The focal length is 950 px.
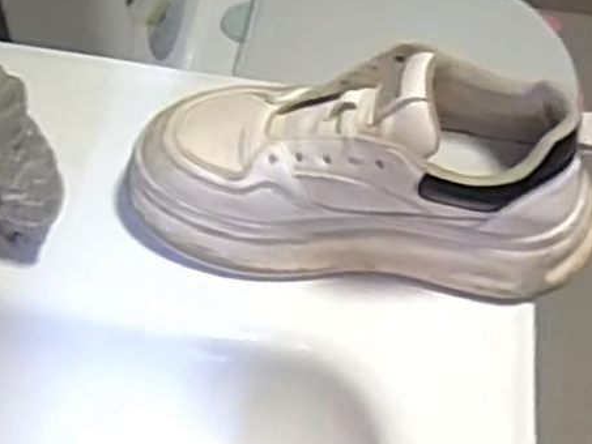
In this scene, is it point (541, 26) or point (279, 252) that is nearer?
point (279, 252)

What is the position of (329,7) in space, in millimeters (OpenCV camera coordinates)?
(44, -279, 1221)

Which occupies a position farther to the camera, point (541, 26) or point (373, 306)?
point (541, 26)

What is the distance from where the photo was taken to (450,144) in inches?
21.16

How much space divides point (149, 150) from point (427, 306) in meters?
0.181

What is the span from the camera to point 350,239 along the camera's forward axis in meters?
0.518

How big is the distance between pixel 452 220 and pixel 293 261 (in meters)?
0.092

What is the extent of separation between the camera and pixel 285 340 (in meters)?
0.542

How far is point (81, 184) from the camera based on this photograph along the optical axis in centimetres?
55.6

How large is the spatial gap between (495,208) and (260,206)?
0.122 meters

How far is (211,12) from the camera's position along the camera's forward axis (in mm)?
1264

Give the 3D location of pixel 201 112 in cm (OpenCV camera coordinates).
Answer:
(-5.1, -6.0, 51.3)

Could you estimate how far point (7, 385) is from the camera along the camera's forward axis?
54.4cm

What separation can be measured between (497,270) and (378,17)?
0.771 meters

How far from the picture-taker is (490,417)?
541 millimetres

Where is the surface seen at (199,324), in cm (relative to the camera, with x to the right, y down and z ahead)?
(-5.5, 5.8, 54.2)

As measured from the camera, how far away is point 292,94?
1.697ft

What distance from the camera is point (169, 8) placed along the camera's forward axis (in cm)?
114.4

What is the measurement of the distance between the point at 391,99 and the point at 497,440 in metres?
0.213

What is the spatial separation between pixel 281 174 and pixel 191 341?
0.125 m

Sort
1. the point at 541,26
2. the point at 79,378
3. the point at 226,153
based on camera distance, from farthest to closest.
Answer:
the point at 541,26
the point at 79,378
the point at 226,153

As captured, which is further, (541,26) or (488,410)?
(541,26)

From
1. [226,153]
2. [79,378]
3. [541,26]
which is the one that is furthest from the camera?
[541,26]
